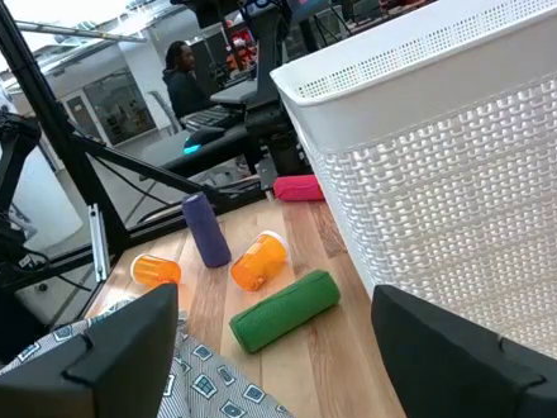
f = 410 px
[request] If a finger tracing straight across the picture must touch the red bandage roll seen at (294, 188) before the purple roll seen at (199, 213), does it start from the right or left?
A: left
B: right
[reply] B
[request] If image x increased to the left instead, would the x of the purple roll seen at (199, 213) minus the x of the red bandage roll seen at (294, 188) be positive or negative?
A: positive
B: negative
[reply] A
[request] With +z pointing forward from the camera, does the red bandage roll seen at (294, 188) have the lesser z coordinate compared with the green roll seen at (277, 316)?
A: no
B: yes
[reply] A
